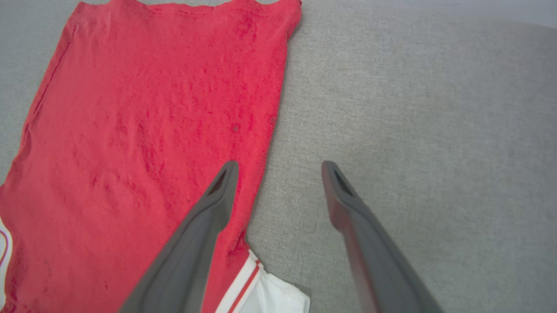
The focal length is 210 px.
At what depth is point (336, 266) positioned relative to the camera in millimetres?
185

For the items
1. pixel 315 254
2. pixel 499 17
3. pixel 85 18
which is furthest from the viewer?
pixel 85 18

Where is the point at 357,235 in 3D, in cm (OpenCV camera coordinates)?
(2.7, 2.8, 7.3)

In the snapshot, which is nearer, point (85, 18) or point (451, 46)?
point (451, 46)

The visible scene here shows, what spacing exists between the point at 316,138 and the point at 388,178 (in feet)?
0.246

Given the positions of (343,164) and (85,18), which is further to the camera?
(85,18)

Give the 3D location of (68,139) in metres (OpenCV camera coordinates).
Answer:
(-0.255, -0.018, 0.249)

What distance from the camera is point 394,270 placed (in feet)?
0.200

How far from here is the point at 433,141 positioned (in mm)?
194

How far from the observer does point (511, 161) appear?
0.602 ft

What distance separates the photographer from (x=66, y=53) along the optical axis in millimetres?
286

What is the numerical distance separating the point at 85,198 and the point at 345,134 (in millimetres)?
291

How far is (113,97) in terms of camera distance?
0.827ft

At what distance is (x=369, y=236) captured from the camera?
71mm

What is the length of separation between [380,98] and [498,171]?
0.404 feet

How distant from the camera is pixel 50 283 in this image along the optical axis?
0.756ft

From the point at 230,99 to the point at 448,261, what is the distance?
0.831 feet

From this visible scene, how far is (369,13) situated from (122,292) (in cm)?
40.7

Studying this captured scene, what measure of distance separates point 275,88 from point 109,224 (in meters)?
0.229

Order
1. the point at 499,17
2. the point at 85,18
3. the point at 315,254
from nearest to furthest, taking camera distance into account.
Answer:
1. the point at 315,254
2. the point at 499,17
3. the point at 85,18

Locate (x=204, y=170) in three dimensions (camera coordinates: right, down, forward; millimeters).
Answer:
(-74, 16, 215)

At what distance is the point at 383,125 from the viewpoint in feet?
0.664

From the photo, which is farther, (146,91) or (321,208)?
(146,91)
